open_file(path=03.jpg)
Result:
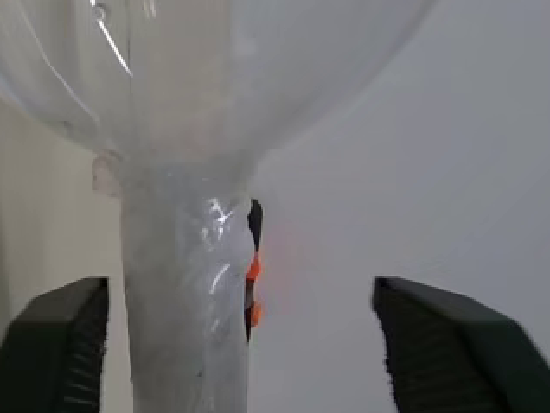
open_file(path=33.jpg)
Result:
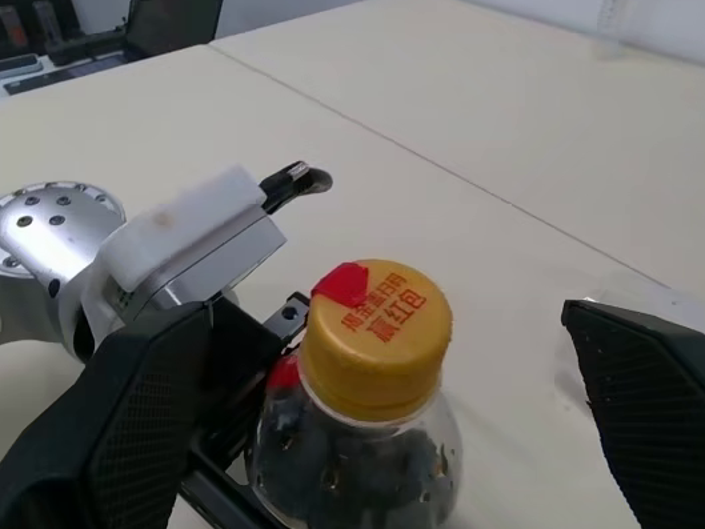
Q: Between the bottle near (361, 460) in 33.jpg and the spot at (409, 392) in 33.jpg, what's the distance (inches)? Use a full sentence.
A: Measured point to point, the bottle near (361, 460) in 33.jpg and the spot at (409, 392) in 33.jpg are 1.1 in apart.
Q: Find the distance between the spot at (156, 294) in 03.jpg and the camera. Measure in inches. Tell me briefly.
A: The depth of the spot at (156, 294) in 03.jpg is 3.6 in.
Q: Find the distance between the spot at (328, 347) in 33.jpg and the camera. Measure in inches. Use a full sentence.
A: The z-distance from the camera to the spot at (328, 347) in 33.jpg is 3.9 in.
